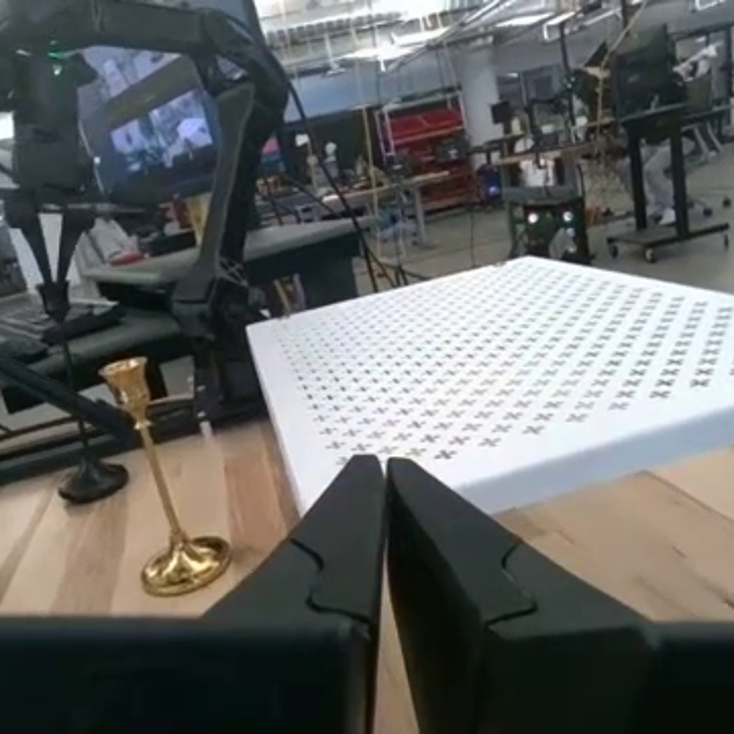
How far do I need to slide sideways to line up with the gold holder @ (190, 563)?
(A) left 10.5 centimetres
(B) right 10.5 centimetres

A

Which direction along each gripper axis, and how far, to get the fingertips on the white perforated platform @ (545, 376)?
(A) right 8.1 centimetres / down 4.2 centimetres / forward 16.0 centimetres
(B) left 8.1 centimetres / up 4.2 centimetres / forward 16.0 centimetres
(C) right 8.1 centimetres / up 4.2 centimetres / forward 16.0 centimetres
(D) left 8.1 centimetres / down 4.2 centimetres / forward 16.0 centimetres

A

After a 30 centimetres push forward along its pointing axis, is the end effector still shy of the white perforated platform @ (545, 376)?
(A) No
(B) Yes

A

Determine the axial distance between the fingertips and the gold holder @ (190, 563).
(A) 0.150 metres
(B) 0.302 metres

B

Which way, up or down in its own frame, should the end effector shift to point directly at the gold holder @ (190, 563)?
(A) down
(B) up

A

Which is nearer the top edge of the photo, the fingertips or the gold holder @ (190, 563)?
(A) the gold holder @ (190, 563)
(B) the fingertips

B

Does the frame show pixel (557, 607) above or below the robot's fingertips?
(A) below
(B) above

A

